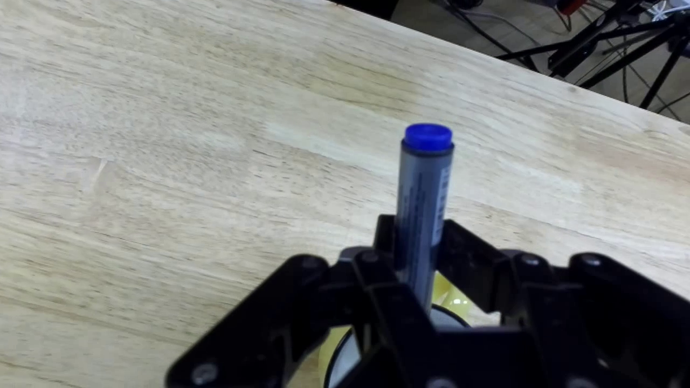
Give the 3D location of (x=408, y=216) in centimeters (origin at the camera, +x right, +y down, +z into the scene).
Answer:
(2.3, 0.7, 14.6)

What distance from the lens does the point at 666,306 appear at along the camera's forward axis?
0.102 meters

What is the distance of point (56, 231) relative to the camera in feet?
0.894

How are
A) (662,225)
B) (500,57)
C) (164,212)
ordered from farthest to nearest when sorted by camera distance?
(500,57) → (662,225) → (164,212)

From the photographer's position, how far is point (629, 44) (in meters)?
1.077

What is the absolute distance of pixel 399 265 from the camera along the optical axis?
0.124m

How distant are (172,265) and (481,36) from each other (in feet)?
3.960

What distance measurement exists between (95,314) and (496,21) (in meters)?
1.319

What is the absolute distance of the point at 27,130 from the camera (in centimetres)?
28.2

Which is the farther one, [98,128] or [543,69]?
[543,69]

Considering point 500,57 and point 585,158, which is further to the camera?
point 500,57

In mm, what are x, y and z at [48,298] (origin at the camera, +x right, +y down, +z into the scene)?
(-199, 68, 264)

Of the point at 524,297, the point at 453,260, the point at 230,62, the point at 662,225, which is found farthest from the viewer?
the point at 662,225

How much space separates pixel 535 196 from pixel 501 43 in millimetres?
1046

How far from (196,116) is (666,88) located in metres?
1.512

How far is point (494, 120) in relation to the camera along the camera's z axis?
35.0 cm

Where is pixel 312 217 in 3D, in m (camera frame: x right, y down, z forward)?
(-0.026, 0.017, 0.305)

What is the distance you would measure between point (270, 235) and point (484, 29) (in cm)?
117.7

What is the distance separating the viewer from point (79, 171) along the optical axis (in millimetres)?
282

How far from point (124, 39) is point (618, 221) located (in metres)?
0.440

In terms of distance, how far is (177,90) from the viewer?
1.007ft

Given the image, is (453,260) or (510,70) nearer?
(453,260)

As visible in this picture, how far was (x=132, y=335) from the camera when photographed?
0.268 m
